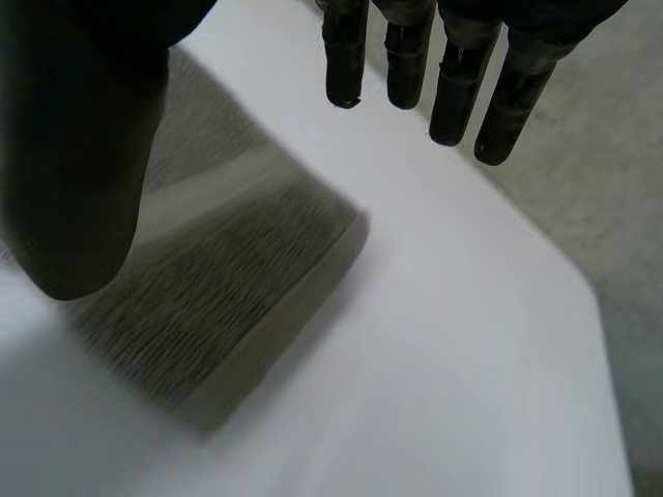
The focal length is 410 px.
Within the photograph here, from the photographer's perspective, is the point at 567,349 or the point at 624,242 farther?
the point at 624,242

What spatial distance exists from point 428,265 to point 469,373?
0.310ft

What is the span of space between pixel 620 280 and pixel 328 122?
0.487 m

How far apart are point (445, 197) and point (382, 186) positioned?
0.108 metres

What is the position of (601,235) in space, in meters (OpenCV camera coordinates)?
(0.386, -0.013, 0.571)

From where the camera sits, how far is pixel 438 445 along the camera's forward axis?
0.747ft

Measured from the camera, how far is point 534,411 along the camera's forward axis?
30.4cm

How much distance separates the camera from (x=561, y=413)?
1.078 feet

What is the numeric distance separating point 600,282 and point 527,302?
0.273 meters

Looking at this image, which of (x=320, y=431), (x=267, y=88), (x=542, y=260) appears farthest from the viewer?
(x=542, y=260)

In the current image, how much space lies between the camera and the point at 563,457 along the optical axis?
295 millimetres

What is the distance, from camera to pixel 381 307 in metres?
0.272

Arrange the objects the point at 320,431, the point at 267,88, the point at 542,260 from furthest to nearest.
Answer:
the point at 542,260
the point at 267,88
the point at 320,431

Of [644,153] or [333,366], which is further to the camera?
[644,153]

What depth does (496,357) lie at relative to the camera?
0.314 m

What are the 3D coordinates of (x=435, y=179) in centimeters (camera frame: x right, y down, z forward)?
(12.7, -7.7, 48.1)

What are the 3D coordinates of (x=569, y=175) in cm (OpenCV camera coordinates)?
(33.1, -9.5, 55.5)

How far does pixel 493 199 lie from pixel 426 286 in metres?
0.305

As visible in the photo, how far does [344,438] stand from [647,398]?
27.00 inches

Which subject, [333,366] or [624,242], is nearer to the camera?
[333,366]

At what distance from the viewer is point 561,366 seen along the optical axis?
378mm

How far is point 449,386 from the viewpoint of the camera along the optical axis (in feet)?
0.854

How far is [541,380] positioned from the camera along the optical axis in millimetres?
338
